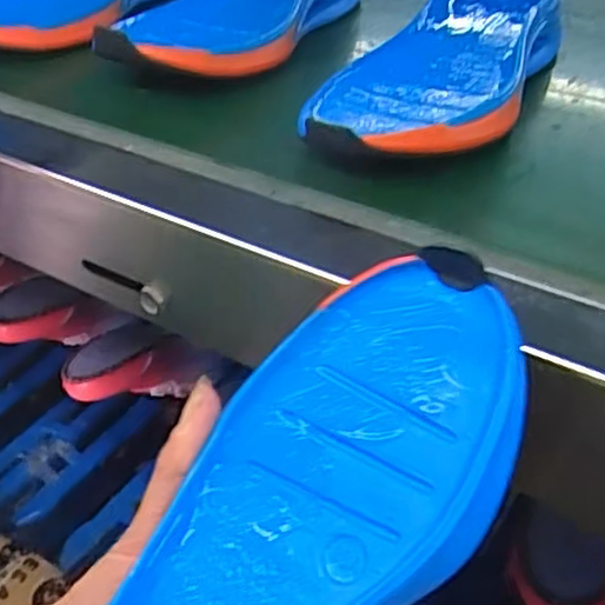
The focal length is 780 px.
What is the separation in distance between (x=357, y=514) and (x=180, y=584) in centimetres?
6.4

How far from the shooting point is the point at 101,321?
2.679 ft

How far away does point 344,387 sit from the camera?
27.7 cm

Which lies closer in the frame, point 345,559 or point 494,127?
point 345,559

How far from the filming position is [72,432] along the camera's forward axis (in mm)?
798

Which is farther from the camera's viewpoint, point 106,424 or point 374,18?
point 106,424

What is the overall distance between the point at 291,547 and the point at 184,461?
5.0cm

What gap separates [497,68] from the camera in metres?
0.426

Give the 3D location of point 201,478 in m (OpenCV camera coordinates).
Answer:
(-0.036, 0.062, 0.278)

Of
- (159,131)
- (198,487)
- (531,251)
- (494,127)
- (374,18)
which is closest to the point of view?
(198,487)

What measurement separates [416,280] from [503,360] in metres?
0.041

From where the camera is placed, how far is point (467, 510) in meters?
0.245

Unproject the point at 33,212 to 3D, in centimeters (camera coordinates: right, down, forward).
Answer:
(-14.7, -4.9, 42.4)

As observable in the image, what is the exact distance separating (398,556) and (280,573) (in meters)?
0.040

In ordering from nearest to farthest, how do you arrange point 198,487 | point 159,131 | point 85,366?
point 198,487 → point 159,131 → point 85,366

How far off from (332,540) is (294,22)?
0.343 metres

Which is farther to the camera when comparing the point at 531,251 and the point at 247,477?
the point at 531,251

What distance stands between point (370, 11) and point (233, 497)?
0.410 meters

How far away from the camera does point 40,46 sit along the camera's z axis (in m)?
0.508

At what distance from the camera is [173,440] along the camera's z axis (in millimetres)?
280

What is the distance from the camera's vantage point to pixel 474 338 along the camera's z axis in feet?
0.855

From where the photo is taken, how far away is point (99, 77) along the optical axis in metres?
0.498

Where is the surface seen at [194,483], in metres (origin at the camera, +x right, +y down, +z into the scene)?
(-0.038, 0.063, 0.277)
